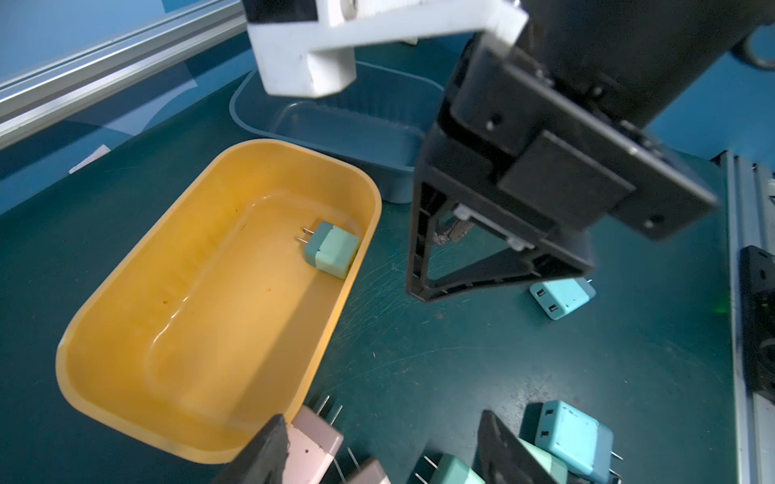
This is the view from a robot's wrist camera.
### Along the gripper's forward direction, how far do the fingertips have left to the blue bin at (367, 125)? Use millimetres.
About 348 millimetres along the axis.

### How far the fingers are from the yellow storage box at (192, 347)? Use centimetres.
20.6 centimetres away.

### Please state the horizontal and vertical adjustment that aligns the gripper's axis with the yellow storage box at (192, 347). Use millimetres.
It's 159 millimetres to the left and 77 millimetres down in the gripper's frame.

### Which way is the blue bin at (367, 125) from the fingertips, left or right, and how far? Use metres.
0.022 metres to the left, approximately.

